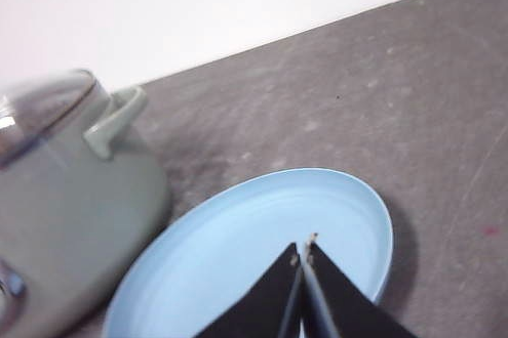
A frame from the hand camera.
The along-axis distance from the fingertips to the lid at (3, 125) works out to 316 mm.
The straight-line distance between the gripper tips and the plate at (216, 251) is 236 mm.
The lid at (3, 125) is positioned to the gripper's left.
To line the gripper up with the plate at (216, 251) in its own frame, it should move 66 mm to the left and 119 mm down.
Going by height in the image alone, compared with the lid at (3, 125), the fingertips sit lower.
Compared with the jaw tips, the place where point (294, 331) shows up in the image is lower.
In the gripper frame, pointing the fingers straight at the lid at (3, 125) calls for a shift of 286 mm to the left and 53 mm down.
